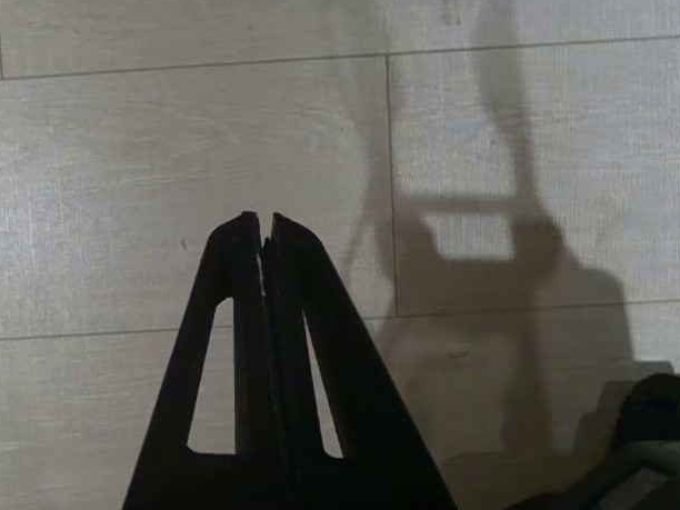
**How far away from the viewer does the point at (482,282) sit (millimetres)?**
579

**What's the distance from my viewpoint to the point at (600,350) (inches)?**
23.6

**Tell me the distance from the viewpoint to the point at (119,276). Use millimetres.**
529

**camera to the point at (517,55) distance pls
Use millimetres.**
570

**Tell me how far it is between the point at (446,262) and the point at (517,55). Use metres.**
0.161

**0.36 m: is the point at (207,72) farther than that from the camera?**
yes

